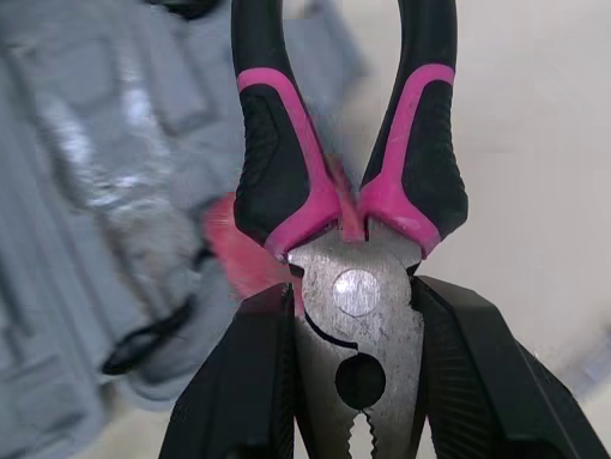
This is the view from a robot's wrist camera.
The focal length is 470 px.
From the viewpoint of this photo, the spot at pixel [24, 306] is 7.2 inches away.
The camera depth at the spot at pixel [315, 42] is 8.2 inches.
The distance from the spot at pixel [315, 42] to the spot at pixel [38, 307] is 6.2 inches.
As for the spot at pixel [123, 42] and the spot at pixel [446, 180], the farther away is the spot at pixel [123, 42].
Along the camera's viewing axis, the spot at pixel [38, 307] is 7.2 inches out.
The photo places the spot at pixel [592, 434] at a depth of 2.3 inches.
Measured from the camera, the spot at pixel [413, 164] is 3.4 inches away.
